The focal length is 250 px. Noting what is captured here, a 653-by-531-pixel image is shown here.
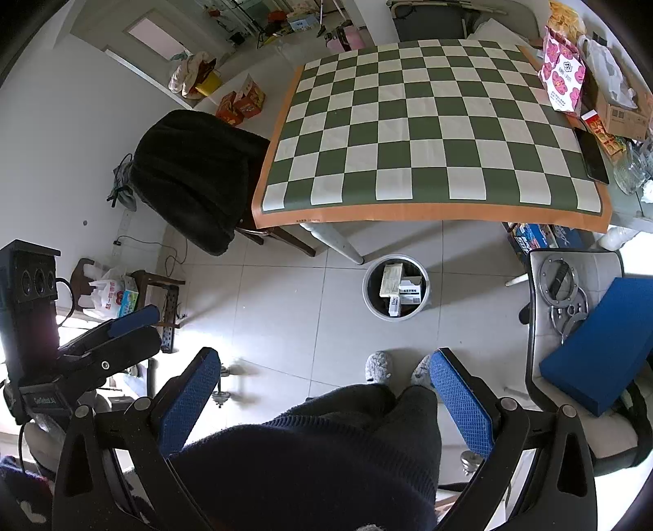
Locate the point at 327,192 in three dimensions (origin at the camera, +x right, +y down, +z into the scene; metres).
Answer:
(0.006, -0.189, 0.536)

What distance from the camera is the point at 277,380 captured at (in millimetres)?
1299

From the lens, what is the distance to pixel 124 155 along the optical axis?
148.9 cm

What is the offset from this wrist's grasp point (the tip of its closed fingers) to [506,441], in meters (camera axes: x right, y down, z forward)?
(0.051, 0.010, -0.083)

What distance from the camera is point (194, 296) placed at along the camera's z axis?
1.754 meters

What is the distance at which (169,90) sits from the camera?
236.7 centimetres

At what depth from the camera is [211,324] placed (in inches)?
63.36

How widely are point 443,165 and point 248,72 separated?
3405 millimetres

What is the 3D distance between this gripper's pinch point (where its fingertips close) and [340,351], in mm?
1109

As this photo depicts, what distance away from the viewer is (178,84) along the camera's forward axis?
2.263 meters

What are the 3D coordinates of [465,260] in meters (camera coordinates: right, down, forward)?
(0.642, -0.079, 1.022)

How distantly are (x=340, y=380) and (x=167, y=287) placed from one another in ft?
5.486

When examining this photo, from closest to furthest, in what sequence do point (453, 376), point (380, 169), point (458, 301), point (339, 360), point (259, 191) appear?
1. point (453, 376)
2. point (380, 169)
3. point (259, 191)
4. point (458, 301)
5. point (339, 360)

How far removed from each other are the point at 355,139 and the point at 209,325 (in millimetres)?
1543

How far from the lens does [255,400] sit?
52.43 inches

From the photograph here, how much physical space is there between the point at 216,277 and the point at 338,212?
138.7 centimetres

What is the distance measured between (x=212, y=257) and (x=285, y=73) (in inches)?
81.90

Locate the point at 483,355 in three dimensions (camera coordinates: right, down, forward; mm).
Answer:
(689, 340, 902)

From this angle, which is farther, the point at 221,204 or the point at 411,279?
the point at 221,204

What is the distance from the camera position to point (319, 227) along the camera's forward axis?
2.611 ft

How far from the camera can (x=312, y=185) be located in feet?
1.834

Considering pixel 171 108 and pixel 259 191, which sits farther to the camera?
pixel 171 108

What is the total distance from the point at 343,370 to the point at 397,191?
931mm

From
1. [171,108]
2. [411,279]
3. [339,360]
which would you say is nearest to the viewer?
[411,279]

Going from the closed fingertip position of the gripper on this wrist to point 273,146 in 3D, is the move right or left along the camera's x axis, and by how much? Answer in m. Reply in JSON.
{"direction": "left", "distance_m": 0.151}

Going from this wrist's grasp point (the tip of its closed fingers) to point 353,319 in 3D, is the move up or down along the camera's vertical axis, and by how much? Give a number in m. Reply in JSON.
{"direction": "down", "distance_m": 0.163}

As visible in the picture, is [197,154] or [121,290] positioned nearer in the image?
[197,154]
